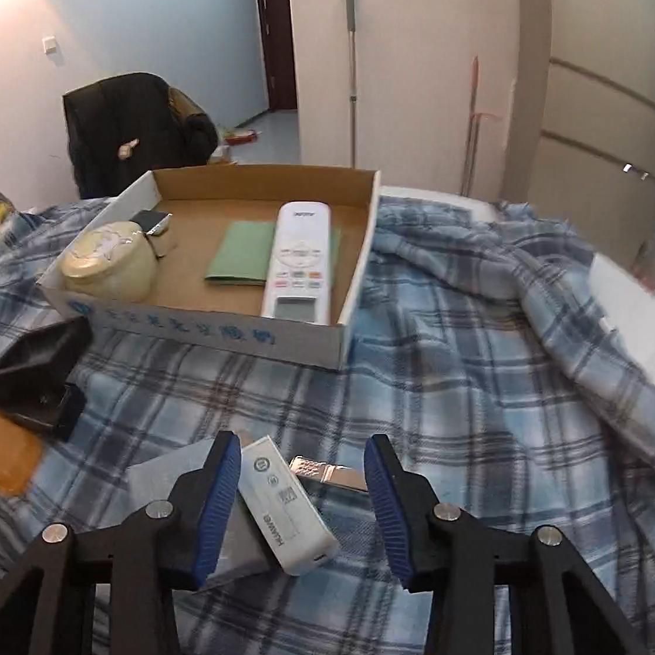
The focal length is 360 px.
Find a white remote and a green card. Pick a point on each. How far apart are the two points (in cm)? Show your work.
White remote: at (303, 260), depth ≈ 24.0 cm
Green card: at (242, 252), depth ≈ 27.2 cm
Offset across the image ≈ 5.0 cm
Depth offset = 27.2 − 24.0 = 3.2 cm
Straight-line distance = √(offset across the image² + depth offset²) = √(5.0² + 3.2²) = 5.9 cm
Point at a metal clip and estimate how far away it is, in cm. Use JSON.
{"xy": [330, 475], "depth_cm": 16.4}
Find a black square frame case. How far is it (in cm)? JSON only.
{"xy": [36, 363], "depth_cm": 17.6}
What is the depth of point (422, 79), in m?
1.104
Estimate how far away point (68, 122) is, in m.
1.055
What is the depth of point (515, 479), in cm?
14.2
